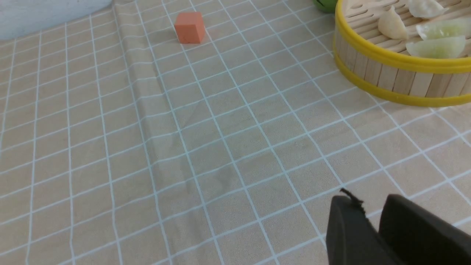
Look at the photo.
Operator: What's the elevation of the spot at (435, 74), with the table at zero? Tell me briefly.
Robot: Its height is 5.4 cm.
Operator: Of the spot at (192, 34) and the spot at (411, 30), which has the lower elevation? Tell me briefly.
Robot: The spot at (192, 34) is lower.
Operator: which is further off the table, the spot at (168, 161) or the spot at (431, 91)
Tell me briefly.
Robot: It's the spot at (431, 91).
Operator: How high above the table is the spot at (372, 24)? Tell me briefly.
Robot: It's 3.2 cm up.
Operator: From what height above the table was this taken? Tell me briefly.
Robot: The camera is at 31.7 cm.
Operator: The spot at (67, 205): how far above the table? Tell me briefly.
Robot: Its height is 0.0 cm.
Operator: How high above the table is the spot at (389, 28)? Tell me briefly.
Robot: It's 4.5 cm up.
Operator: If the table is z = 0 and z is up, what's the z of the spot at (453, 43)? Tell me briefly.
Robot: It's 6.5 cm up.
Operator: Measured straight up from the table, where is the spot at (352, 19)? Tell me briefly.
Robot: Its height is 3.4 cm.
